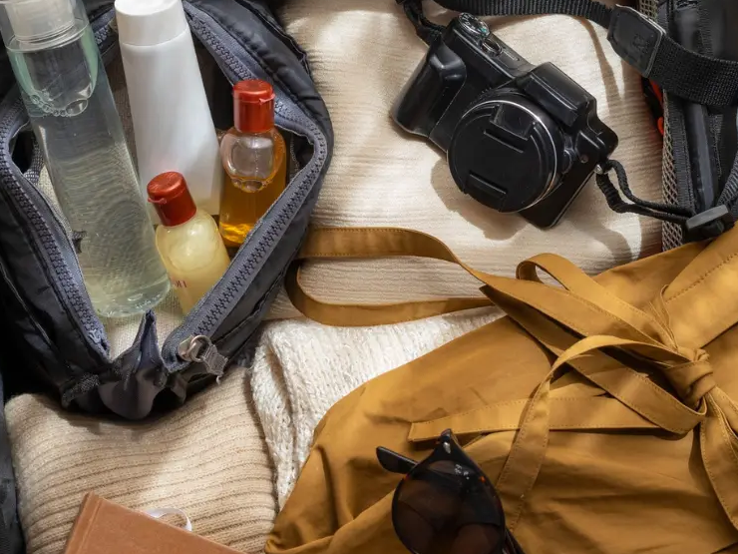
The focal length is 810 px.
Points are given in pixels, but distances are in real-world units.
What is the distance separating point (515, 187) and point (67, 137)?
324mm

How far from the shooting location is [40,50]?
1.67 ft

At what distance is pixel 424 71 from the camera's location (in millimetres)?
634

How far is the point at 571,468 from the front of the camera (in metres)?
0.49

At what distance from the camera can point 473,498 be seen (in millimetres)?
454

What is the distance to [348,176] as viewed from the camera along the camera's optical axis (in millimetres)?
631

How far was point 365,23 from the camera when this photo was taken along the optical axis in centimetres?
66

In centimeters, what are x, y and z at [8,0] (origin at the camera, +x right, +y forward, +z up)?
(-22, 49, 17)

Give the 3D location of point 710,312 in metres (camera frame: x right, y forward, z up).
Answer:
(0.22, 0.53, -0.02)

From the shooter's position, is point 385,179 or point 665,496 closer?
point 665,496

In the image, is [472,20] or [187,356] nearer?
[187,356]

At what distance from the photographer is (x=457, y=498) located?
0.46 metres

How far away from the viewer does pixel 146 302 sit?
62cm

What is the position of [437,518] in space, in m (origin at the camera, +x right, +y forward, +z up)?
(0.04, 0.46, -0.14)

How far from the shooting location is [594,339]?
0.50 metres

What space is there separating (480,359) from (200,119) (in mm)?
262

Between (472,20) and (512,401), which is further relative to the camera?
(472,20)

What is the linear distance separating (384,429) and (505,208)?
20cm

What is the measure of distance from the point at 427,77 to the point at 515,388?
260mm

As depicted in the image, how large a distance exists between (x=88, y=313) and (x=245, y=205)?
0.14m

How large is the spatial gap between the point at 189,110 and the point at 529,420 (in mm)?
314
